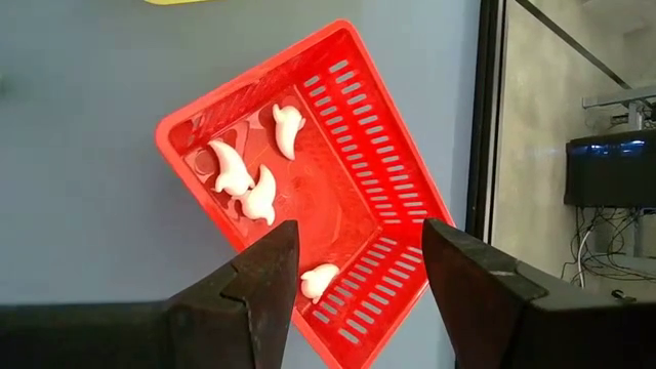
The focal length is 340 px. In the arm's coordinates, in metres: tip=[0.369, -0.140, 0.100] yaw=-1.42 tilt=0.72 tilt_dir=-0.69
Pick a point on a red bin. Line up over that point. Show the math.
Red bin: pixel (319, 174)
Where the gripper would land: (250, 230)
Gap right in the picture ≈ 0.047 m
Gap up in the picture ≈ 0.035 m
Picture right, in the arm's axes = (cos(yaw), sin(yaw)) = (cos(-1.42), sin(-1.42)) = (0.150, -0.989)
Picture up, in the arm's axes = (-sin(yaw), cos(yaw)) = (0.989, 0.150)
Move = gap right · picture right + gap up · picture up = 0.047 · (0.150, -0.989) + 0.035 · (0.989, 0.150) = (0.042, -0.041) m
Target = tip + move = (0.369, -0.140) + (0.042, -0.041) = (0.411, -0.181) m
Distance to move = √(0.042² + (-0.041)²) = 0.059 m
Lined up already (within 0.02 m)? 0.059 ≥ 0.02, so no
